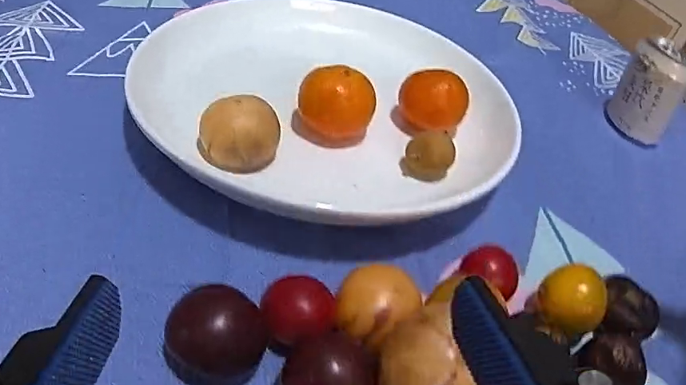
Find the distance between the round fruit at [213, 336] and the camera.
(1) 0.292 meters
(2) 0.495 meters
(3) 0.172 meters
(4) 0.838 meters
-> (3) 0.172 meters
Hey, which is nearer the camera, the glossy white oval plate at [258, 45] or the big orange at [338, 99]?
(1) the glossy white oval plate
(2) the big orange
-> (2) the big orange
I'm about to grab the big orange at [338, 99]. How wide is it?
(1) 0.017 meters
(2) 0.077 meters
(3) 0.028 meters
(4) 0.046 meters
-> (4) 0.046 meters
